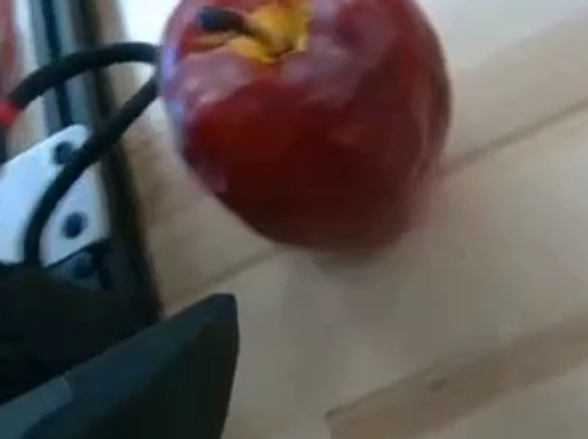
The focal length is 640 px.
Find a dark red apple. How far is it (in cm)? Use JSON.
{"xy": [303, 72], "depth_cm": 13.9}
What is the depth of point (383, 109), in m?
0.148
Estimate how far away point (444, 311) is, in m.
0.190
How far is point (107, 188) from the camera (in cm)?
22.3
